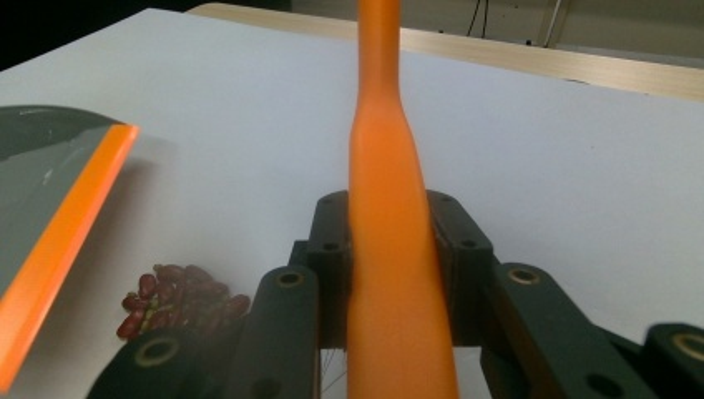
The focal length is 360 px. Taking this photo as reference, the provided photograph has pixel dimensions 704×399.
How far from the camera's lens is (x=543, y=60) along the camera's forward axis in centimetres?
35.5

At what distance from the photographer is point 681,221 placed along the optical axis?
7.29 inches

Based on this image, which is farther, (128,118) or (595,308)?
(128,118)

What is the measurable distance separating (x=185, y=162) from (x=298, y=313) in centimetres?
22.5

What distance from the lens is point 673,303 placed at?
15.6 centimetres

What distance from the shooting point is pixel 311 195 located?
220 mm

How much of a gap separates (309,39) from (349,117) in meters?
0.162

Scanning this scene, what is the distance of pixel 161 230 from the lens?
0.691 feet

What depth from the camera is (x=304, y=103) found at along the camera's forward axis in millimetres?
295

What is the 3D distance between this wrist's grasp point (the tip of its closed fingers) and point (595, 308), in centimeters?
11.6

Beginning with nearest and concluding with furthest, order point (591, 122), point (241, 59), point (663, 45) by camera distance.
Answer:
point (591, 122), point (241, 59), point (663, 45)

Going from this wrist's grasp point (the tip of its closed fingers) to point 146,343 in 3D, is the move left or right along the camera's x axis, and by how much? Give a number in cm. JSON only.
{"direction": "left", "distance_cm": 4.3}

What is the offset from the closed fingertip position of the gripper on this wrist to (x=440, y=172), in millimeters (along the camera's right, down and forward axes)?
(47, -26, 113)

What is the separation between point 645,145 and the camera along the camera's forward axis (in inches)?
8.97

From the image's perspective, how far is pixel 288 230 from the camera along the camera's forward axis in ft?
0.664

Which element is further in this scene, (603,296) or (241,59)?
(241,59)

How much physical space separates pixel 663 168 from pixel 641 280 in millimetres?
89

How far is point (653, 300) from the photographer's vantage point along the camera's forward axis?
15.8 centimetres

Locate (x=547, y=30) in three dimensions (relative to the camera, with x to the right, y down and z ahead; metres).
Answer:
(0.667, -0.573, 1.213)

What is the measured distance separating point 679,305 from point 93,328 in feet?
0.875

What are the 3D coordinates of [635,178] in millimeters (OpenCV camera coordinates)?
(166, -12, 208)

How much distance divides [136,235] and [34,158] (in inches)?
4.25

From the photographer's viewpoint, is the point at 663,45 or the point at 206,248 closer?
the point at 206,248

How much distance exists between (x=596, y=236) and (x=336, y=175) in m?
0.148

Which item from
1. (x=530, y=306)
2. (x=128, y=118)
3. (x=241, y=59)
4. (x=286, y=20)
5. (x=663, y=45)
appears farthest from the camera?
(x=663, y=45)

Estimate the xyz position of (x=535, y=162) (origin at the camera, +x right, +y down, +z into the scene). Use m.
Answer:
(0.116, -0.024, 0.225)

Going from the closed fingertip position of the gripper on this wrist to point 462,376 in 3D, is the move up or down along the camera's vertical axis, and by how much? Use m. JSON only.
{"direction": "down", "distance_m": 0.058}
